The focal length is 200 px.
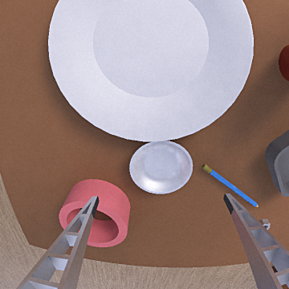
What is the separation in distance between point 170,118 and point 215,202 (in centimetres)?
16.2

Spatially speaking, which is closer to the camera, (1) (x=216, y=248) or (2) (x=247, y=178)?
(2) (x=247, y=178)

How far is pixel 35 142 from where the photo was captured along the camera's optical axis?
9.83 inches

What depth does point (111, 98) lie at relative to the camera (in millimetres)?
212

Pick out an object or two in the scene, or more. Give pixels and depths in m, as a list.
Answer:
- nut (265, 222): 0.294 m
- plate (151, 62): 0.198 m
- bowl (160, 167): 0.254 m
- pencil (228, 185): 0.261 m

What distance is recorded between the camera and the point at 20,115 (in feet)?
0.764

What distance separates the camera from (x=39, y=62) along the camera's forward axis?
7.95 inches

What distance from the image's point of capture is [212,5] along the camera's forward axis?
16.1 centimetres

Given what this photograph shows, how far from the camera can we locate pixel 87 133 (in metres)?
0.241

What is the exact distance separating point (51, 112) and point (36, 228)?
26.2 centimetres

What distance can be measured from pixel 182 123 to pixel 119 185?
0.130m

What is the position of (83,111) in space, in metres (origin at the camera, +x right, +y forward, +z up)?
(-0.068, 0.209, 0.037)

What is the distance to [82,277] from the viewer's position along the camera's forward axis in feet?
5.165

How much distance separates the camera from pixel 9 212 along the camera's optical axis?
1215 millimetres

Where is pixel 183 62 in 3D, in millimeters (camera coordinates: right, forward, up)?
(42, 197, 89)

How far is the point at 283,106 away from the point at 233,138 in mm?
85
